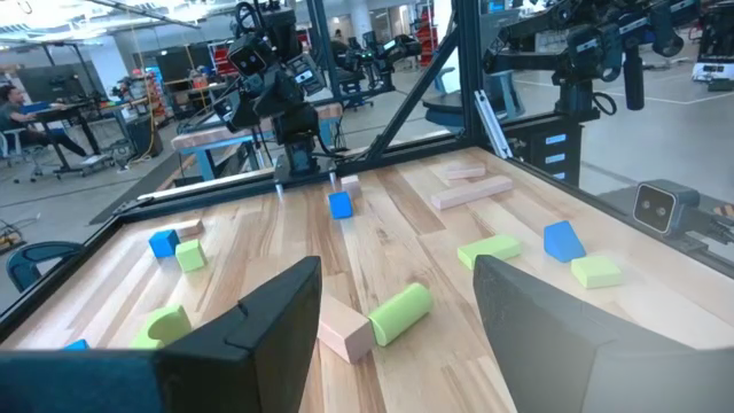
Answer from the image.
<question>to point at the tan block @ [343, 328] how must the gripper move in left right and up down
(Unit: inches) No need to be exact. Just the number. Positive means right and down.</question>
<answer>[-1, 6]</answer>
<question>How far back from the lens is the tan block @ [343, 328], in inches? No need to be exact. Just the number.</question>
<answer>12</answer>
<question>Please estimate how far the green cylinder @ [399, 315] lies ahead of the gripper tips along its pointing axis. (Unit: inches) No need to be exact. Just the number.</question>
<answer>7</answer>
